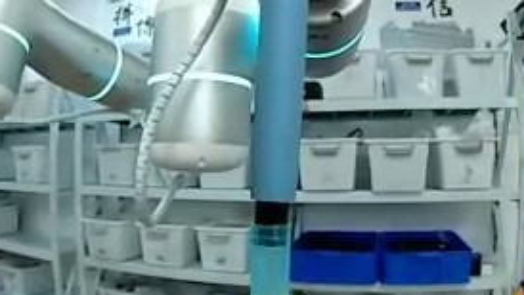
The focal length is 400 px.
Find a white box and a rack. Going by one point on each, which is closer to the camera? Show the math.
White box: pixel (329, 159), depth ~ 177.8 cm
Rack: pixel (41, 244), depth ~ 240.9 cm
Comparison: 177.8 < 240.9
Closer: white box
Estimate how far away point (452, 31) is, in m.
2.21
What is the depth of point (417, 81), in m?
1.77
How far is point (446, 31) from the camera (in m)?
2.21
